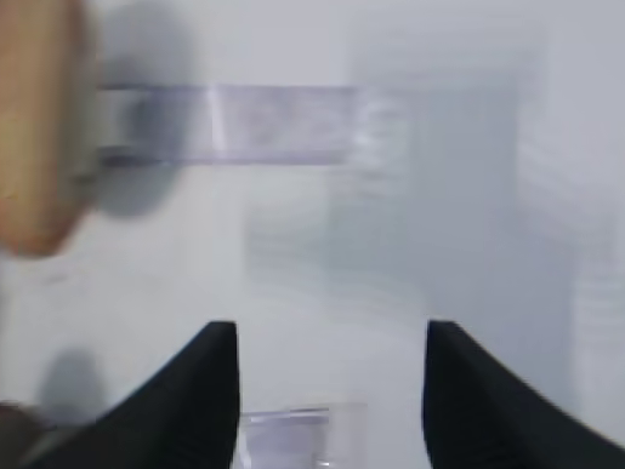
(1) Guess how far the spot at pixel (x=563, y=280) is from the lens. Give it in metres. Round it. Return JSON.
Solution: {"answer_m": 0.27}
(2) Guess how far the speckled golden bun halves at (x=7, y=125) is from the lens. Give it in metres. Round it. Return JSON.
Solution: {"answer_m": 0.17}
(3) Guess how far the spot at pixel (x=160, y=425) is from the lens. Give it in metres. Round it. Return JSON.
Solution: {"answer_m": 0.08}
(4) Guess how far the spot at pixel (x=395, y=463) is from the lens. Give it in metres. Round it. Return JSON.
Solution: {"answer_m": 0.28}
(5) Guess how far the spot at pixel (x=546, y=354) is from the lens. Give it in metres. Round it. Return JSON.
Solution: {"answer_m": 0.28}
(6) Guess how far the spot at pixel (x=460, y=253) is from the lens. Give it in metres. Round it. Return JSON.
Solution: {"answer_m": 0.27}
